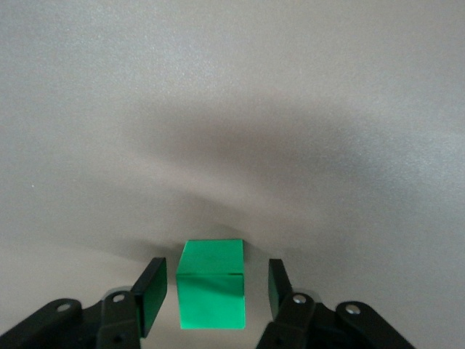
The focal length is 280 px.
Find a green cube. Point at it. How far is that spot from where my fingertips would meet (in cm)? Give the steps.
Where the fingertips would meet: pixel (216, 284), depth ≈ 16.4 cm
Green cube: pixel (211, 269), depth ≈ 13.7 cm
Forward = object depth − fingertip depth = 13.7 − 16.4 = -2.7 cm
Right of the fingertips ≈ -0.1 cm
Down from the fingertips ≈ -1.8 cm
Distance = √(forward² + right² + down²) = √((-2.7)² + (-0.1)² + (-1.8)²) = 3.2 cm
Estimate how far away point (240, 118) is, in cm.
14.8
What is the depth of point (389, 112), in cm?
14.6
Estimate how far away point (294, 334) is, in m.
0.086
